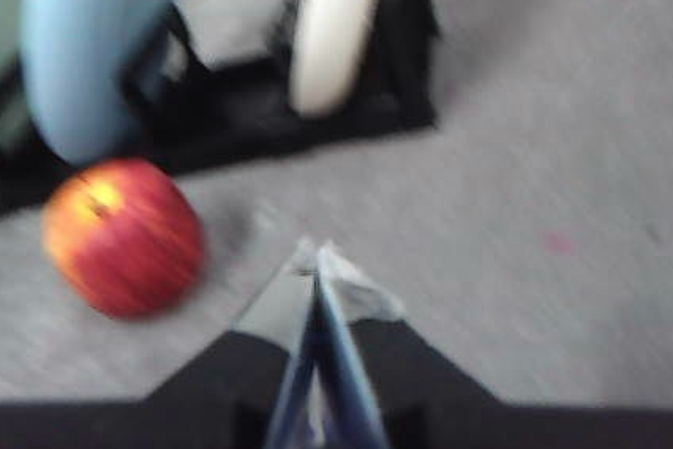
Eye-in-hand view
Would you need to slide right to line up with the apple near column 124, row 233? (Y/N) N
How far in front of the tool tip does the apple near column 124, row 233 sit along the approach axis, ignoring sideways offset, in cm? About 17.5 cm.
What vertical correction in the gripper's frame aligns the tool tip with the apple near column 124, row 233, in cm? Down: 9.3 cm.
